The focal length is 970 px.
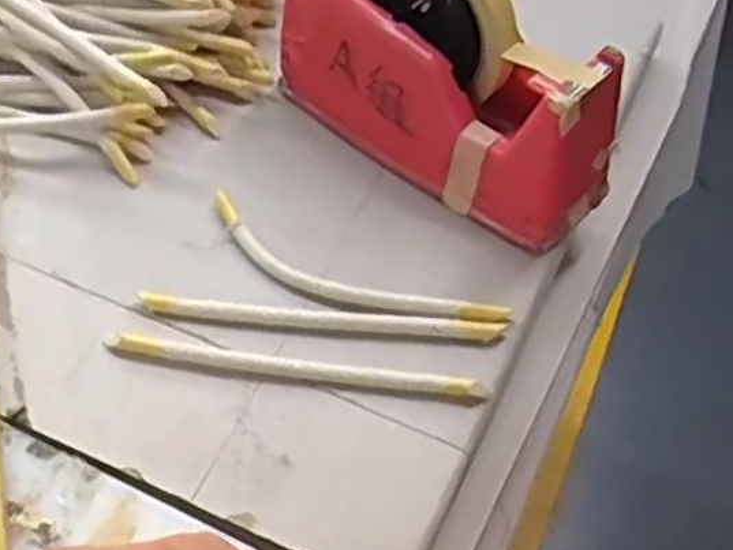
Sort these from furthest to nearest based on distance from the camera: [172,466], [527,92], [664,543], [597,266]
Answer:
1. [664,543]
2. [597,266]
3. [527,92]
4. [172,466]

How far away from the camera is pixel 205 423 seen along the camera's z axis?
18.04 inches

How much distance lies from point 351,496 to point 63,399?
0.485 feet

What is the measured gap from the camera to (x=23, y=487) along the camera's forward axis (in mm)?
430

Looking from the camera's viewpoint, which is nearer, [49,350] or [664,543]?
[49,350]

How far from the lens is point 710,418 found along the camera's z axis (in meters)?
1.408

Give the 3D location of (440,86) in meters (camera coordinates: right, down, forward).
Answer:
(0.038, -0.098, 0.509)

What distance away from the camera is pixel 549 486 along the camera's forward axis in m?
1.365

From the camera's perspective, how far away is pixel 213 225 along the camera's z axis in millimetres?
534

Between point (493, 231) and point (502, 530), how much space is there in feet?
0.524

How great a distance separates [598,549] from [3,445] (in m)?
0.910

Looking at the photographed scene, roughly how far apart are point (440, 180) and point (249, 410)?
0.172m

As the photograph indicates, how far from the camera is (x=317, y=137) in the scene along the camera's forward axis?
582mm

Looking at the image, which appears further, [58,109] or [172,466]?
[58,109]

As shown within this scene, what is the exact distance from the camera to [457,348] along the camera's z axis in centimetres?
48.6

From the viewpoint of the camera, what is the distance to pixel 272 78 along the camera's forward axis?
599 millimetres

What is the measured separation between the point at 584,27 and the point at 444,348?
37.6 centimetres

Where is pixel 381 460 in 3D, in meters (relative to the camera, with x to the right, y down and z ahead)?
(0.007, 0.087, 0.451)

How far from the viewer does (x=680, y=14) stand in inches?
28.16

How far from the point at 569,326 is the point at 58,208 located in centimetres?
30.1

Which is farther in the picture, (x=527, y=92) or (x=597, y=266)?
(x=597, y=266)

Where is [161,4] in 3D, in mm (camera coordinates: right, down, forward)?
(-123, -161, 578)

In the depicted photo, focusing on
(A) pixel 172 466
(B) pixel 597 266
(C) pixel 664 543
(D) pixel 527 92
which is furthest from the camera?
(C) pixel 664 543
